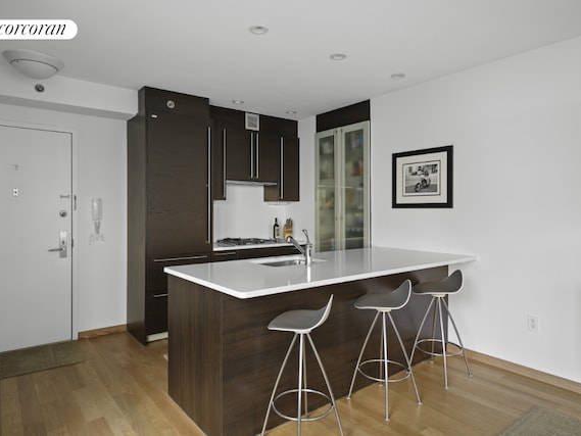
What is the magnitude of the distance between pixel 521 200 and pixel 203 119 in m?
3.07

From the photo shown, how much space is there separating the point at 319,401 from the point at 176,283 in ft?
4.00

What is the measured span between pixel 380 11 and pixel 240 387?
7.85 feet

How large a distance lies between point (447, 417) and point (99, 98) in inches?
154

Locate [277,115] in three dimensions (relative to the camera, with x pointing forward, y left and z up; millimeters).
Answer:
(5118, 170, 1308)

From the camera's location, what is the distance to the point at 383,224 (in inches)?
165

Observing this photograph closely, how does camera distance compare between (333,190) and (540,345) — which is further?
(333,190)

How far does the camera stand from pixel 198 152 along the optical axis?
4.17 meters

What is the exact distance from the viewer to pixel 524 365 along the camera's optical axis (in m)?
3.12

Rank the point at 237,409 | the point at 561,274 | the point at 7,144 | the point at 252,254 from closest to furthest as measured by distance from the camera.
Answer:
the point at 237,409 → the point at 561,274 → the point at 7,144 → the point at 252,254

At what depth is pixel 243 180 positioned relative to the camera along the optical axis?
4730 mm

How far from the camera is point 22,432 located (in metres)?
2.35

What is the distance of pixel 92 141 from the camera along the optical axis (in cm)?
412

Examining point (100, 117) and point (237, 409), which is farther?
point (100, 117)

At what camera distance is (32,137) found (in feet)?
12.4

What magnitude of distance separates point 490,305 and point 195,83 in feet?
10.8

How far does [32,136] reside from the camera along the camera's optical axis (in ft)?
12.4

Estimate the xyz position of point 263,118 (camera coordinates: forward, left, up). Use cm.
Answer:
(509, 34, 126)

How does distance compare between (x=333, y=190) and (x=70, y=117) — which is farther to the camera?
(x=333, y=190)

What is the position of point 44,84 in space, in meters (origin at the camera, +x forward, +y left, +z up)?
(3.57, 2.19, 1.19)

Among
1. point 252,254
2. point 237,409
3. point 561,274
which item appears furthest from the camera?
point 252,254

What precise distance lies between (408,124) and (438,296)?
1757mm

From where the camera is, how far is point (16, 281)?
3.74m
